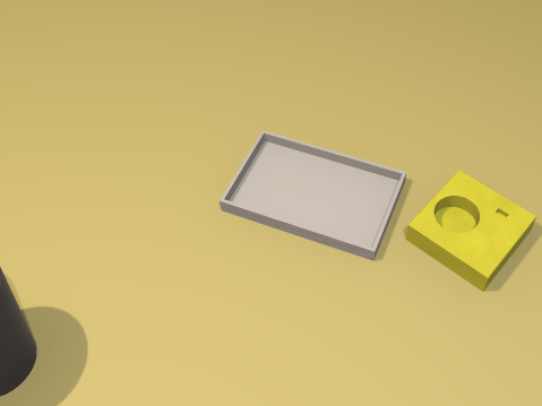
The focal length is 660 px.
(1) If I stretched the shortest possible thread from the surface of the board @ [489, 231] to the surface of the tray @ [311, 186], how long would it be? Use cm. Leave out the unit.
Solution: 1.6
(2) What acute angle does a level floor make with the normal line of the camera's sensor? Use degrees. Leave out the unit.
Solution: 54
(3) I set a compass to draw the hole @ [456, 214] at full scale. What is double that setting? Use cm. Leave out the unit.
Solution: 3.3
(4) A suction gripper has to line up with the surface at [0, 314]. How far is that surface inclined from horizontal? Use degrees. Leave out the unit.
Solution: 83
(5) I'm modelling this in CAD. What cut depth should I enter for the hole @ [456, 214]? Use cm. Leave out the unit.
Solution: 1.4
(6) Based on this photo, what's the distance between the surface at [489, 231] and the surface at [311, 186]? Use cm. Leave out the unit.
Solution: 13.9
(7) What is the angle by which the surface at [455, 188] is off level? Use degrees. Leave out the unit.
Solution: 0
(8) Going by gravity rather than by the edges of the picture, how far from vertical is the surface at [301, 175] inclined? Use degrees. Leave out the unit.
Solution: 90
